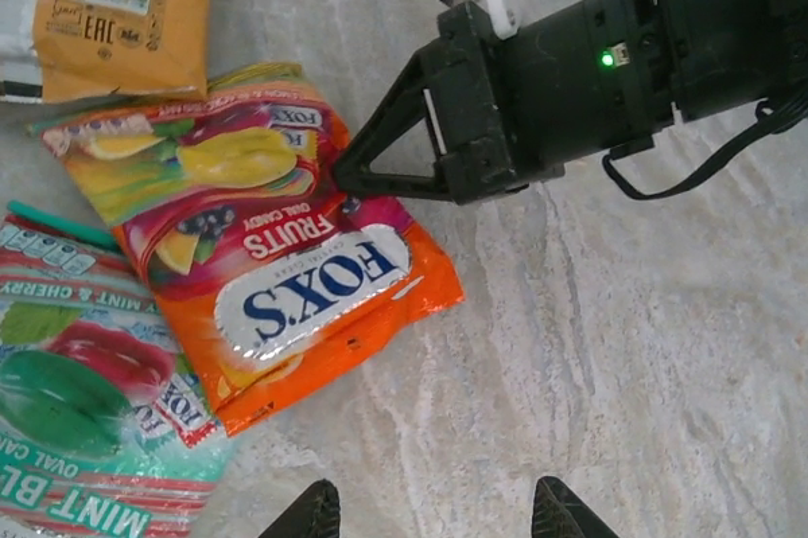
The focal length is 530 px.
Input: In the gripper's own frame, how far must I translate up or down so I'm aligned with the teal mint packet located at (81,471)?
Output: Down 6.3 centimetres
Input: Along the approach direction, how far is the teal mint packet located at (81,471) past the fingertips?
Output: 7.5 centimetres
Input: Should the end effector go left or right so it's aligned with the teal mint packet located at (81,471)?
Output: Left
